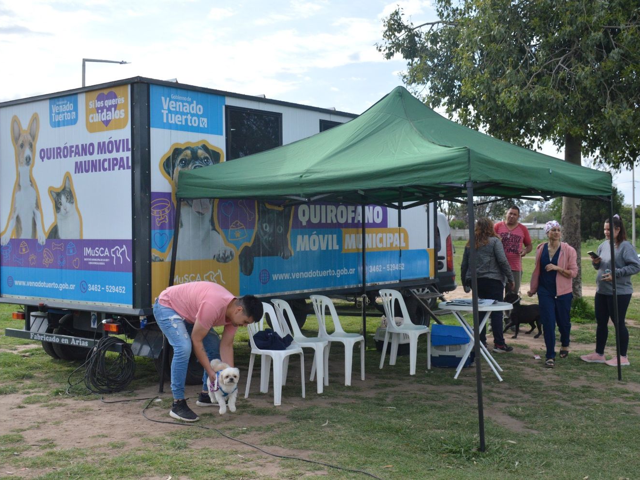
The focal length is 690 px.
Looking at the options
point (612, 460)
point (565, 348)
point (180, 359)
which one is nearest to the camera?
point (612, 460)

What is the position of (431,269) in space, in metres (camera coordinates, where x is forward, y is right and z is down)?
(10.62, 1.73, 0.46)

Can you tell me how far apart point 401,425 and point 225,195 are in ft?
8.57

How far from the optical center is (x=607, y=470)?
4.45 m

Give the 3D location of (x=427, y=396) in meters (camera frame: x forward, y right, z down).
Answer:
(6.55, 1.03, 1.49)

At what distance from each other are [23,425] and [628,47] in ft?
32.6

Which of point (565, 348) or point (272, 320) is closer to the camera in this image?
point (272, 320)

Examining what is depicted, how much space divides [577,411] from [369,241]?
3947 millimetres

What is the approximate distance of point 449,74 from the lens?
13861 millimetres

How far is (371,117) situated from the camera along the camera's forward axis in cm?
695

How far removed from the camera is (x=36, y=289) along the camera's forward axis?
23.9 ft

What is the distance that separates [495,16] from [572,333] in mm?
5427

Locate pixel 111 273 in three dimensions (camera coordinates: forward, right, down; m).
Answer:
(6.55, -1.99, 0.32)

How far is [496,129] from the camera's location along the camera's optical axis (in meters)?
12.5

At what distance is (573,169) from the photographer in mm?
6546

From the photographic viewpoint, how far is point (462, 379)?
731 cm

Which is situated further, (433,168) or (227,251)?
(227,251)

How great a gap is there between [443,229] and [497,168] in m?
6.38

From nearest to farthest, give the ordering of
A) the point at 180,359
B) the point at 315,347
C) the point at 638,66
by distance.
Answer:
the point at 180,359 → the point at 315,347 → the point at 638,66

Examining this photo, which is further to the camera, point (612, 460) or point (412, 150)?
point (412, 150)

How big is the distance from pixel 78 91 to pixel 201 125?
4.06ft

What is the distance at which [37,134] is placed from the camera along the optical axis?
720 cm

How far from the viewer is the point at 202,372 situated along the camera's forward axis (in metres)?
6.83
